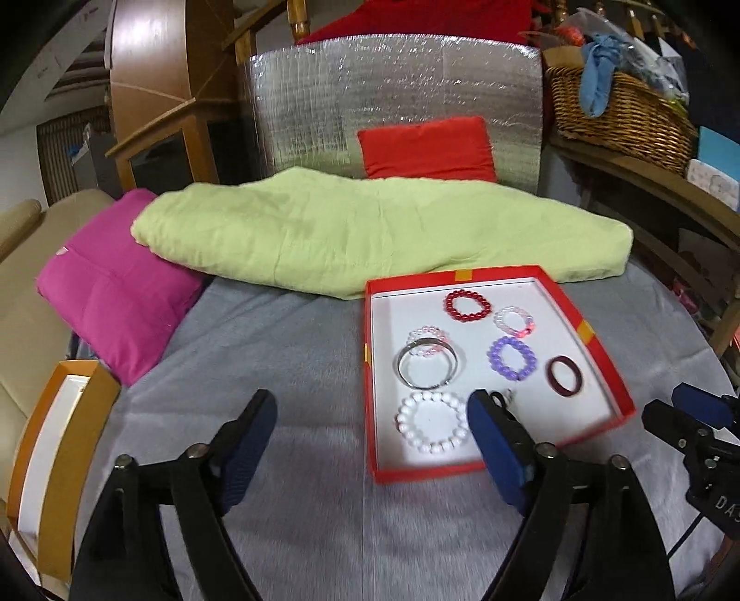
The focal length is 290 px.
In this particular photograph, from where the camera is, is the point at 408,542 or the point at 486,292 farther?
the point at 486,292

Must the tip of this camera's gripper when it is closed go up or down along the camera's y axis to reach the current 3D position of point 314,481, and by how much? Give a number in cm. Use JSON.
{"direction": "down", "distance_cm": 10.8}

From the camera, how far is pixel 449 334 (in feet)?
1.066

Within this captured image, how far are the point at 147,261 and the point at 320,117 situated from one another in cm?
70.7

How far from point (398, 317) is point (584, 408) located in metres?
0.251

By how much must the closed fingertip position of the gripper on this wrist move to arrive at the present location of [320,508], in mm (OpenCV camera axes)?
(-40, 123, 62)

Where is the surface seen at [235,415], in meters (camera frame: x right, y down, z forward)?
(-0.145, 0.107, 0.269)

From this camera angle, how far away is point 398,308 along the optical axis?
0.374m

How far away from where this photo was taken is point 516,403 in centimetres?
24.2

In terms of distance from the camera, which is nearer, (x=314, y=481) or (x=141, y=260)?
(x=314, y=481)

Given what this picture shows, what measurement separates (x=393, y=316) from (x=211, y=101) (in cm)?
85.5

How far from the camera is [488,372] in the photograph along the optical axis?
275mm

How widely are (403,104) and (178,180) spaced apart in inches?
29.82

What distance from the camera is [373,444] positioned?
221mm

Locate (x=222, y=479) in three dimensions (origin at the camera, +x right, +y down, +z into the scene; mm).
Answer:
(-41, 46, 63)

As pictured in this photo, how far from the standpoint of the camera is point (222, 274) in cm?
38.8

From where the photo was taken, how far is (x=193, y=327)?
1.279 feet

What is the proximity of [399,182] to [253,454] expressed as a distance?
667 millimetres

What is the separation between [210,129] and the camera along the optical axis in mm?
626

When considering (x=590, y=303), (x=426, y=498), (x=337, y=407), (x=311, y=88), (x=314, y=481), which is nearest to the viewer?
(x=426, y=498)

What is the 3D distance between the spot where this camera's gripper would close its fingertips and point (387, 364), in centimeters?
17.5

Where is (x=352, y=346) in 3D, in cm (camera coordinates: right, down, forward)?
(-2.0, 3.5, 34.0)

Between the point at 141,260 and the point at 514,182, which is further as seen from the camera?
the point at 514,182

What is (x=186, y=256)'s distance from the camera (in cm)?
36.2

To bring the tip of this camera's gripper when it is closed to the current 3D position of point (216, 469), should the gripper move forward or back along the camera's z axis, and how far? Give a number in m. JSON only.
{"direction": "back", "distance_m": 0.067}

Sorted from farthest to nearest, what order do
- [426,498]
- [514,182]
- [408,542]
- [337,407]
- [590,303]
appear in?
1. [514,182]
2. [590,303]
3. [337,407]
4. [426,498]
5. [408,542]

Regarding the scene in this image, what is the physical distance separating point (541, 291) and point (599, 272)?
0.156 meters
